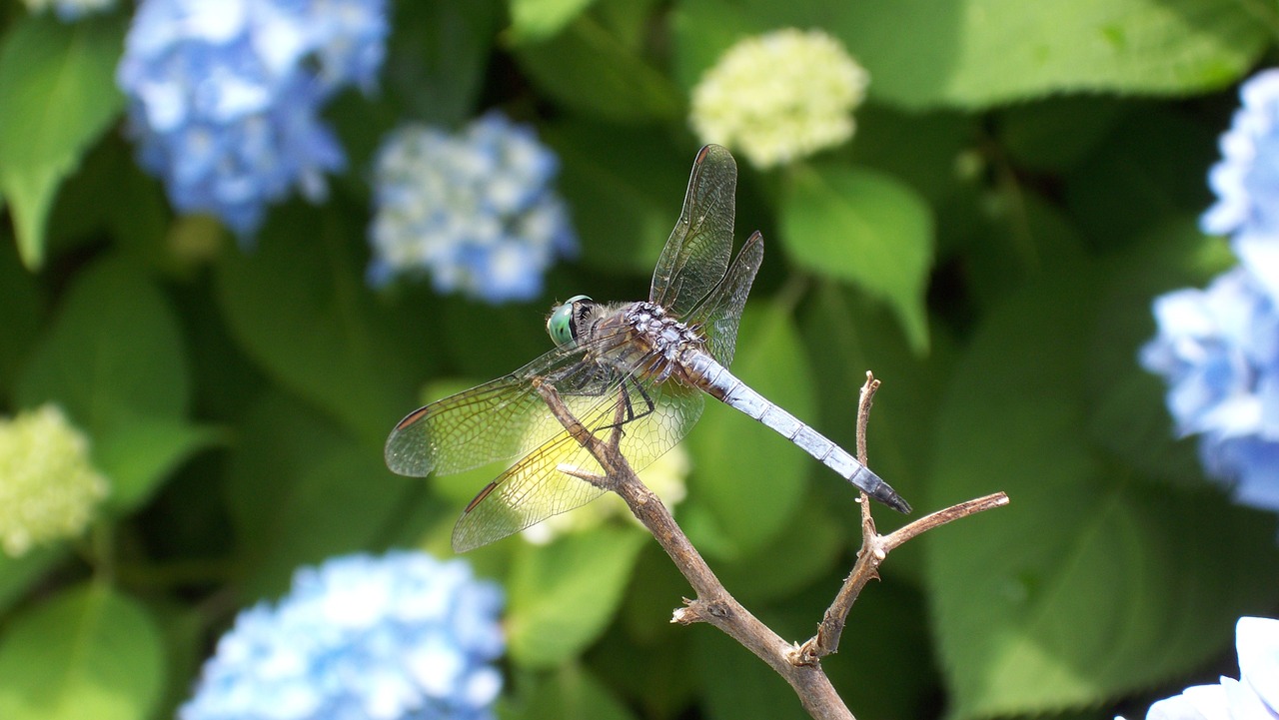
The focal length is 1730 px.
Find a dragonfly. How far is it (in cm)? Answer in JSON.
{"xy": [616, 382], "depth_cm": 15.8}
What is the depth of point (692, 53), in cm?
21.6
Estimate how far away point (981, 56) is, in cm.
20.5
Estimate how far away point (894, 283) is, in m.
0.199
